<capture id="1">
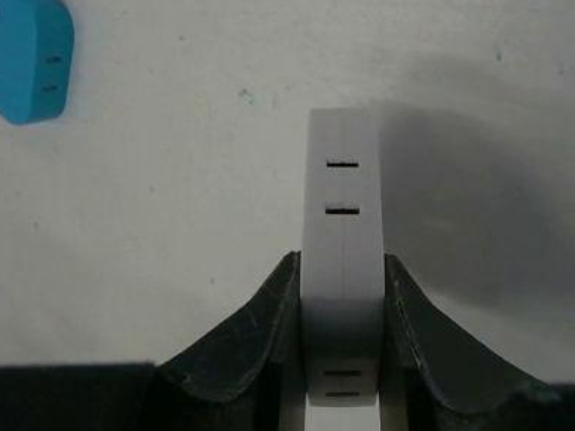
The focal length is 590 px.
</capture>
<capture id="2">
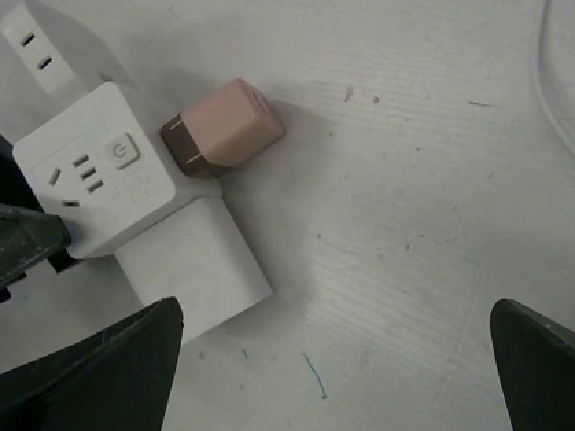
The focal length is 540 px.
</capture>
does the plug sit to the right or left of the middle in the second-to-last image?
left

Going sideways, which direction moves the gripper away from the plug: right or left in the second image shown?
right

